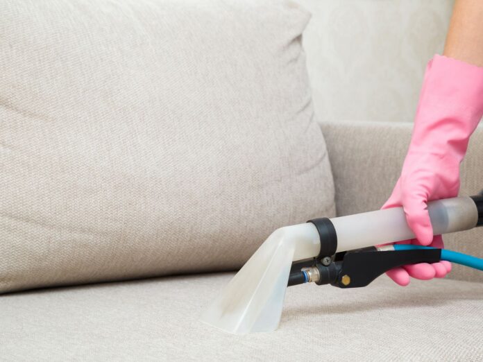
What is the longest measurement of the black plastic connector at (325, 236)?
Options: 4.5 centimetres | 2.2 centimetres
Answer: 4.5 centimetres
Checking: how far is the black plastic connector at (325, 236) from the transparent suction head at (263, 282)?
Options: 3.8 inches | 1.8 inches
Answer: 3.8 inches
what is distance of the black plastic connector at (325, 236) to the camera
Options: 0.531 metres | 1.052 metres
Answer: 1.052 metres
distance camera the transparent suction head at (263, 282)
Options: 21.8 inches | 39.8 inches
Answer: 39.8 inches
